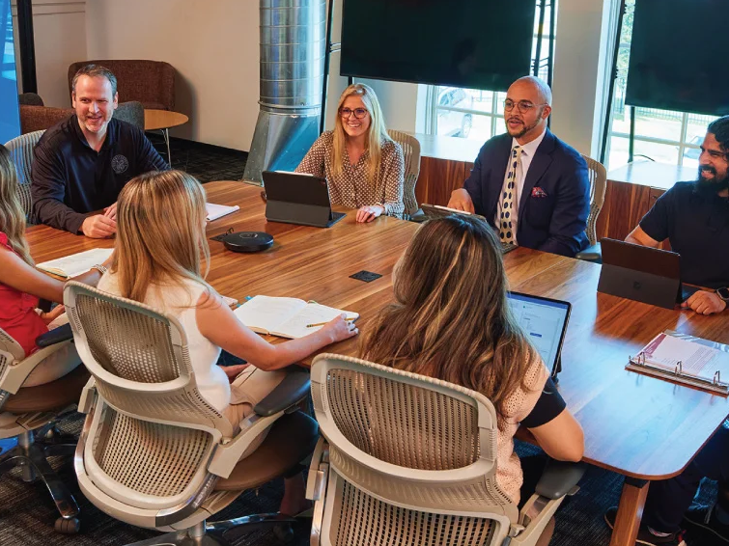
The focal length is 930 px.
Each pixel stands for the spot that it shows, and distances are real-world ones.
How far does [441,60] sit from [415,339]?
4.00m

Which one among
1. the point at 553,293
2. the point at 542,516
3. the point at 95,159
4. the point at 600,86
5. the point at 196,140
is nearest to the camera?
the point at 542,516

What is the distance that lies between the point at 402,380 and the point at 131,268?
0.88 metres

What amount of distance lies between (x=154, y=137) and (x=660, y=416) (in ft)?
22.6

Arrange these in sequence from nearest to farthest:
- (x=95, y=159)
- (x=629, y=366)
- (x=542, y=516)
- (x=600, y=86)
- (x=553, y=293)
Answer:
(x=542, y=516) → (x=629, y=366) → (x=553, y=293) → (x=95, y=159) → (x=600, y=86)

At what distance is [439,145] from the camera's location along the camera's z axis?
20.1ft

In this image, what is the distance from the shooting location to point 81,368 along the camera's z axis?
3.08 metres

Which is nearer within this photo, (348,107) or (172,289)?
(172,289)

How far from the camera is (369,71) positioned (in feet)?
19.7

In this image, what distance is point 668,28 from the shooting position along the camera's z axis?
5.02m

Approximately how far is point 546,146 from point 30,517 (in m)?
2.47

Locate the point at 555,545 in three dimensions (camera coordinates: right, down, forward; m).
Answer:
(0.62, 0.88, 3.00)

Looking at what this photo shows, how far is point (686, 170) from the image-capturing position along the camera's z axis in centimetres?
543

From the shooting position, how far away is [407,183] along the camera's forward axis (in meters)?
4.58

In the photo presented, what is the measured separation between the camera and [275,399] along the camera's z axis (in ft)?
8.24

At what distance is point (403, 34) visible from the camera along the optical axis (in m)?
5.83

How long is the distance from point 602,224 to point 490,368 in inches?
137

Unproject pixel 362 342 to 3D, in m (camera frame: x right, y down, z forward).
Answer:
(0.00, 0.16, 2.16)

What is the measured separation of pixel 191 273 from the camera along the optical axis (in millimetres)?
2464

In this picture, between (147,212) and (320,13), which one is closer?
(147,212)

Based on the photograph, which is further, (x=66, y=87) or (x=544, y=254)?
(x=66, y=87)

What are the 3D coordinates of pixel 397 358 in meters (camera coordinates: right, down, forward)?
(0.07, 0.19, 2.08)

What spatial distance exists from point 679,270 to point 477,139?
3.88 meters
